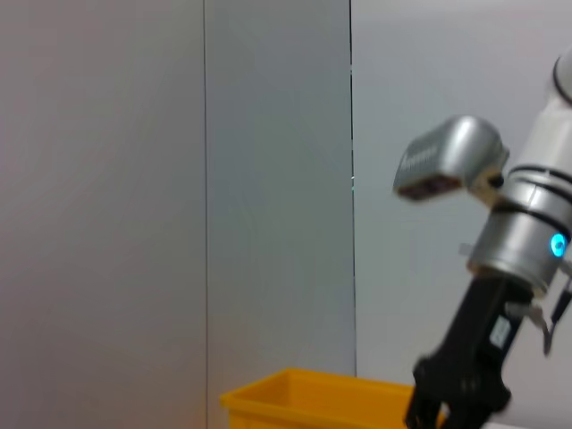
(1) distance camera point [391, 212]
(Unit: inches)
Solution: 37.7 inches
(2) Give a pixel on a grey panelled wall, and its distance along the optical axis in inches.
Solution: [180, 179], 24.0 inches
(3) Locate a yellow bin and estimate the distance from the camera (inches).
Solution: [313, 403], 26.3 inches
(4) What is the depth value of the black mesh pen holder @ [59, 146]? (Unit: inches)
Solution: The camera can't see the black mesh pen holder from here.
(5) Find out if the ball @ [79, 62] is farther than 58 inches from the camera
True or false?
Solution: This image doesn't seem to have a ball in it.
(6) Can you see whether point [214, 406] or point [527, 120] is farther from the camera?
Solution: point [527, 120]
